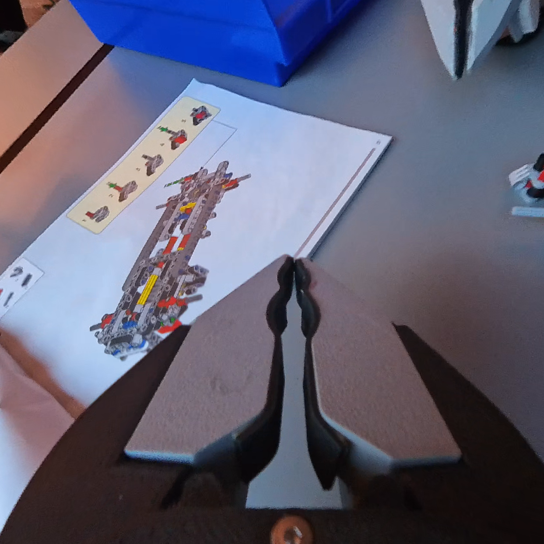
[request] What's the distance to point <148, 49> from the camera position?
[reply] 0.386 m
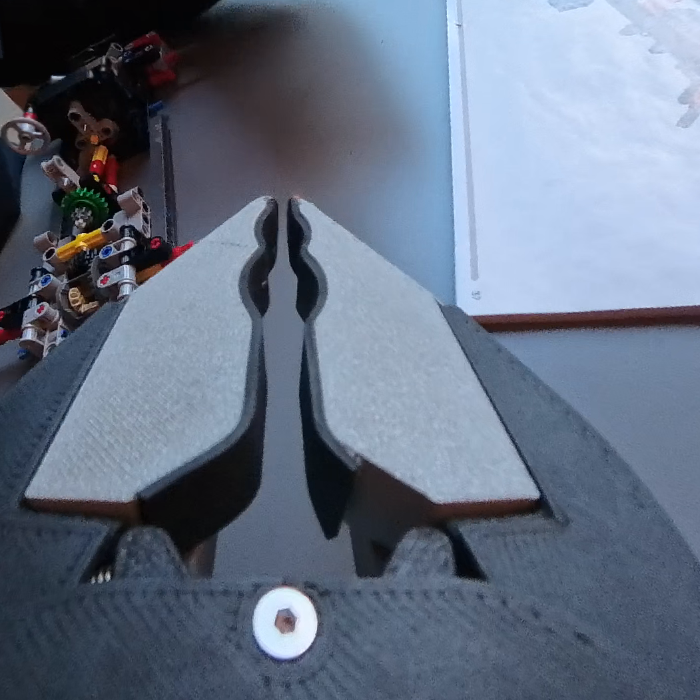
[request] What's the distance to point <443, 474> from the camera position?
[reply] 0.073 m
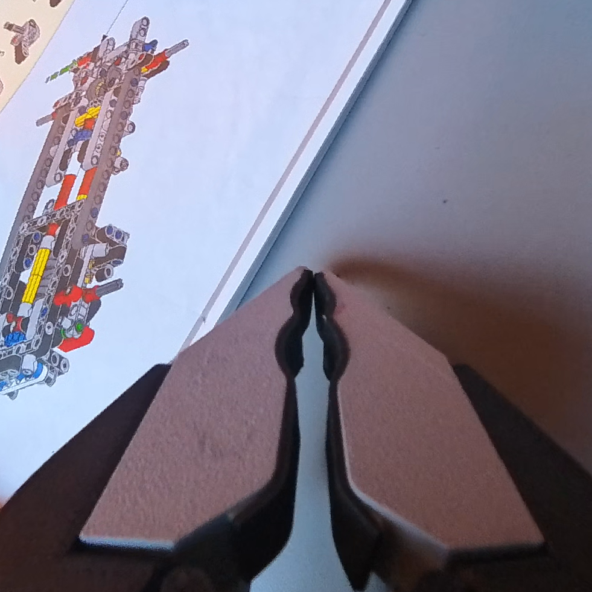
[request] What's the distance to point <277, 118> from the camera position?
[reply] 0.176 m
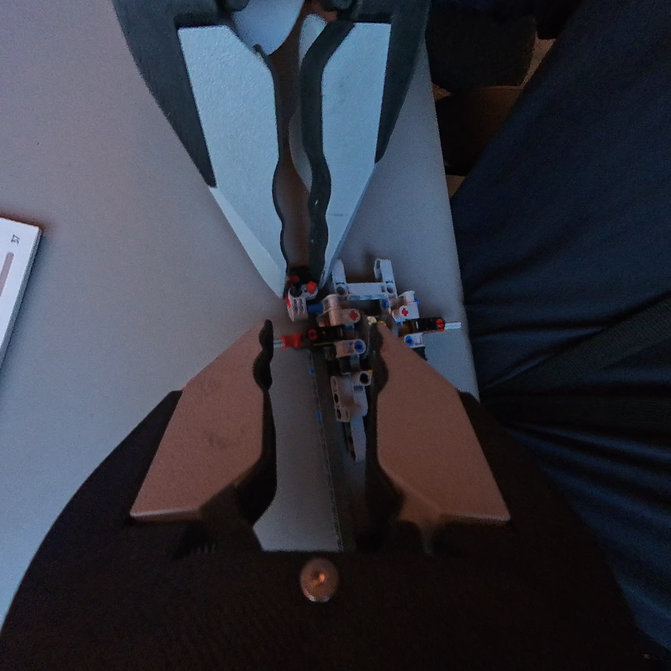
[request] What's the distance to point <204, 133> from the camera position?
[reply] 0.106 m
